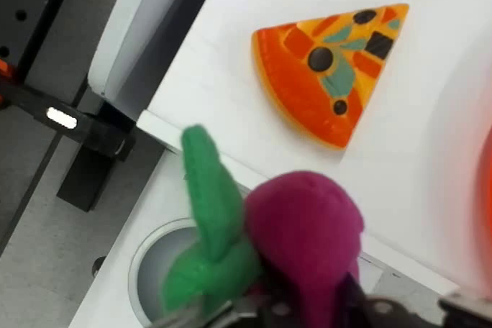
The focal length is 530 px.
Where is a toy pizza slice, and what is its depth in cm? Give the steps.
Pixel: (320, 56)
Opposite edges: (264, 28), (377, 79)
Span in pixels = √((377 − 264)² + (79 − 28)²) = 124 px
Actual span ≈ 5.5 cm
Distance from the camera = focal length × actual span / span in pixels = 530 × 5.5 / 124 = 23.5 cm
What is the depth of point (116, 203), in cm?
110.7
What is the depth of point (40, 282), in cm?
112.1
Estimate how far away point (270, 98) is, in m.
0.247
